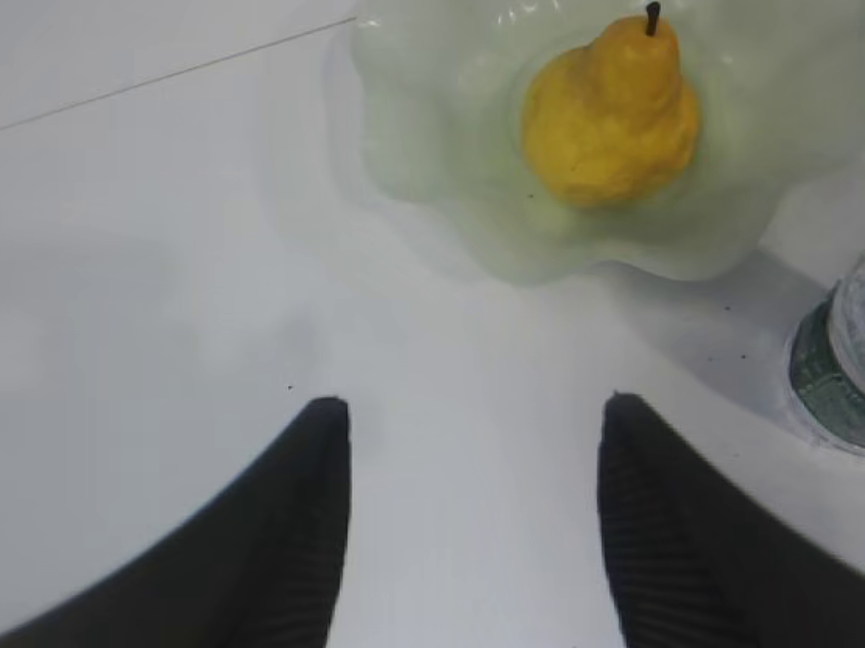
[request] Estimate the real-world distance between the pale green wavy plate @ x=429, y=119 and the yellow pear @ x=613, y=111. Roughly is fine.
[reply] 10 centimetres
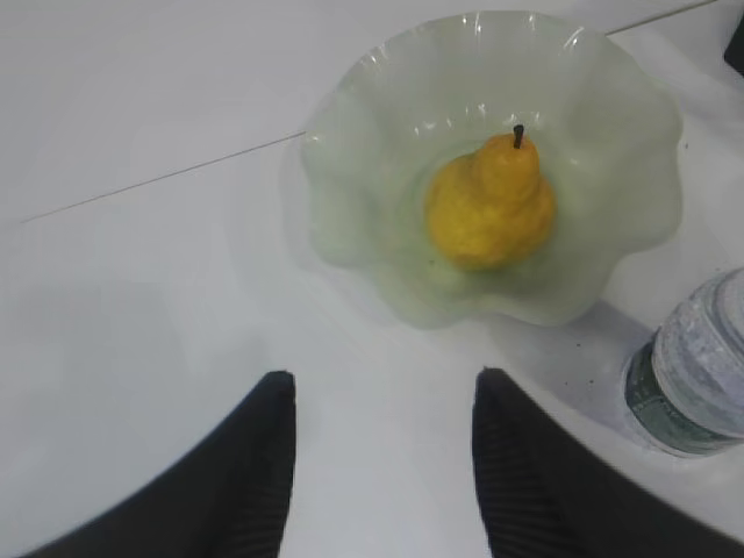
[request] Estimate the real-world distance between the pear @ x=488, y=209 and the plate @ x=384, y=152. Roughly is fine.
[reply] 12 centimetres
